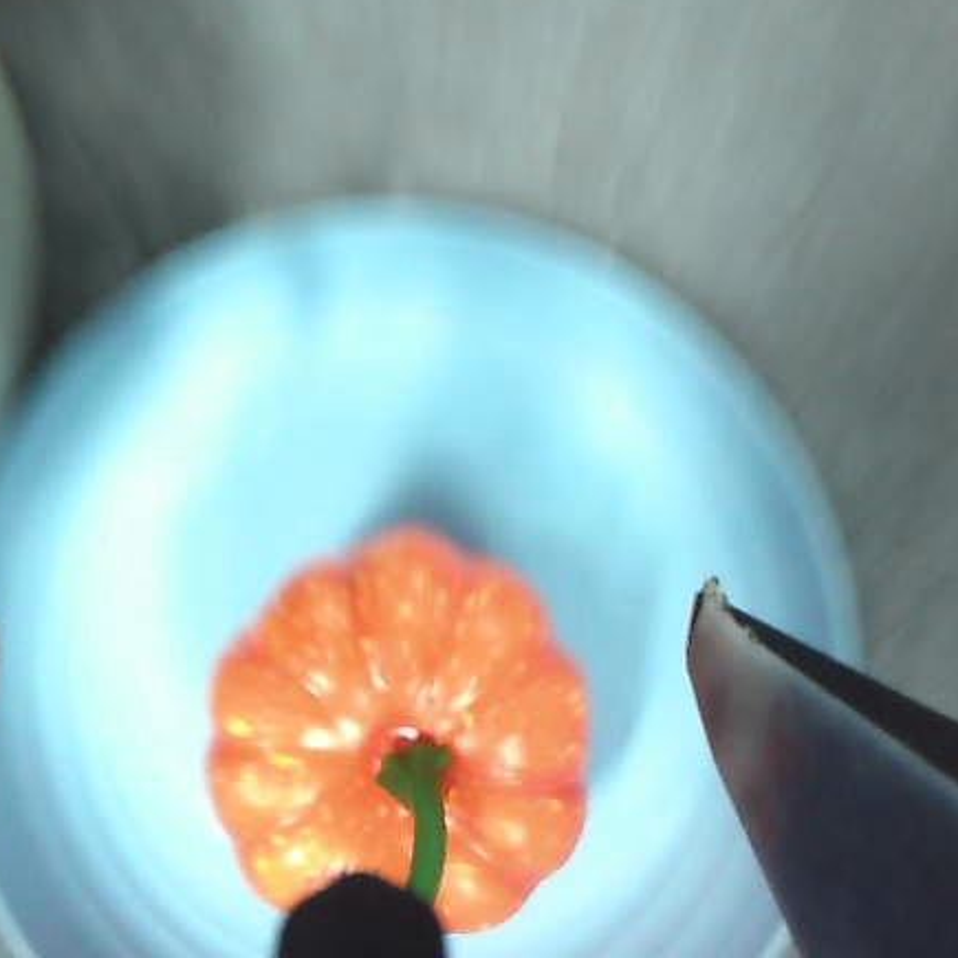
Prompt: how far ahead of the gripper tips is the plate at pixel (351,408) along its axis
(in cm) Leave out the unit.
Response: 12.7

Prompt: Estimate the left/right move needed to align the gripper with the plate at pixel (351,408). (in cm) Leave out the unit. Use signs: + is right.
Response: 0.2

Prompt: What advance is still needed to bring the fingertips level with the pumpkin at pixel (399,727), in cm? Leave out the unit.
Response: 4.0

Prompt: Left or right: where is the pumpkin at pixel (399,727) relative to the jaws?
Response: right

